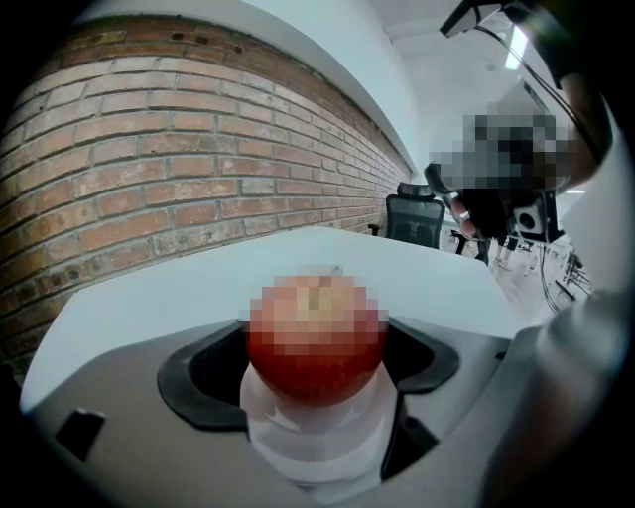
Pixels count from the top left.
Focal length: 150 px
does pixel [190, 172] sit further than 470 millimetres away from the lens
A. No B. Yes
A.
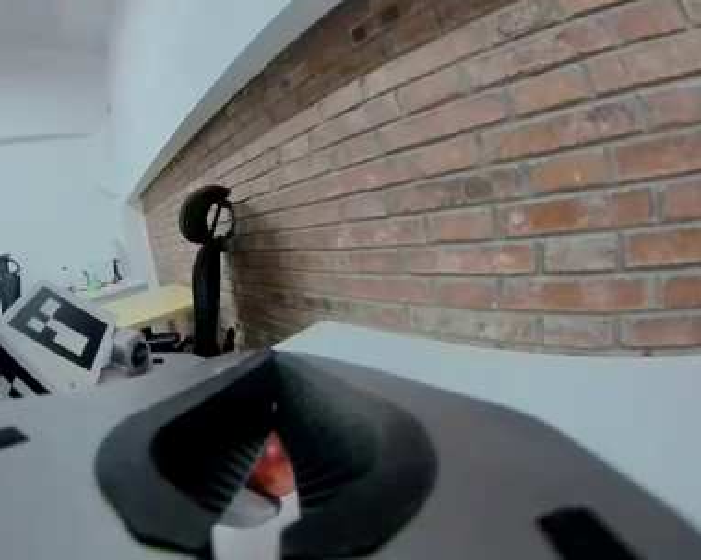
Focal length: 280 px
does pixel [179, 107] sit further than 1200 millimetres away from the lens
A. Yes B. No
B.
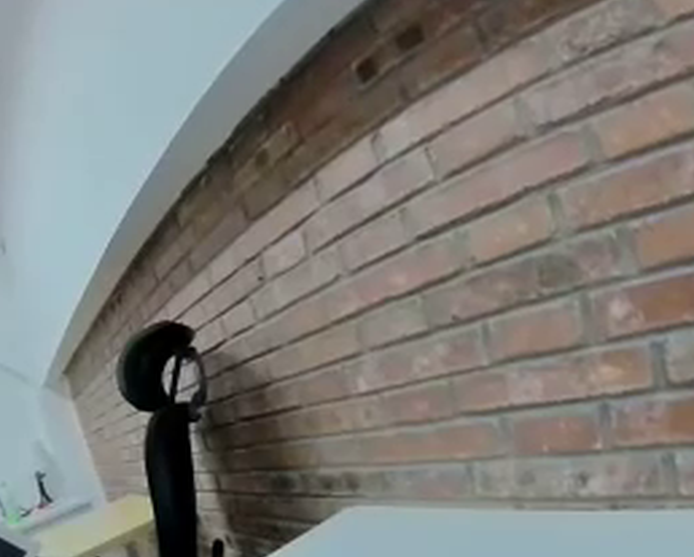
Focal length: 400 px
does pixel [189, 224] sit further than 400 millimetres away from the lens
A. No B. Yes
B.
